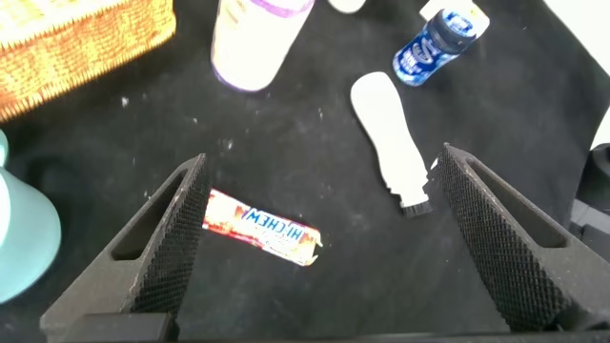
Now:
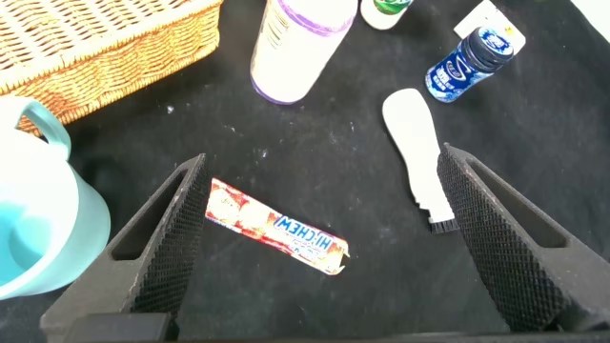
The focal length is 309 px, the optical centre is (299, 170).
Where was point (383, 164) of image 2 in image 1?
[353, 150]
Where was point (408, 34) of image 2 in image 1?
[374, 18]
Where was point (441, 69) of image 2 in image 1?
[408, 52]
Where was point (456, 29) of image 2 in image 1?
[421, 12]
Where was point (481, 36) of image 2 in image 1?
[445, 18]
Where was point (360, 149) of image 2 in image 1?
[330, 136]
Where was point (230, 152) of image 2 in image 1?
[192, 145]
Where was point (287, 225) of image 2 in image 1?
[256, 218]
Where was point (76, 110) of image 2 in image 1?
[13, 103]
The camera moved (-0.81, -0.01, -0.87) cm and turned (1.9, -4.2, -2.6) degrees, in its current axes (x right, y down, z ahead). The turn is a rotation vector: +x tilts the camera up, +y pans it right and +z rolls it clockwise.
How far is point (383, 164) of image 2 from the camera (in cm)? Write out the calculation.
Match in image 1: (353, 150)
Lens distortion: small
With the camera's turn undone = (353, 150) rotated by (-1.9, 4.2, 2.6) degrees = (377, 163)
Disparity in x = 377 - 383 = -6 px, too small to triangulate
Estimated depth ≈ 31.8 cm
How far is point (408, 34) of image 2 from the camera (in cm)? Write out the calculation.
Match in image 1: (374, 18)
Lens distortion: small
With the camera's turn undone = (374, 18) rotated by (-1.9, 4.2, 2.6) degrees = (404, 32)
Disparity in x = 404 - 408 = -4 px, too small to triangulate
Estimated depth ≈ 39.3 cm
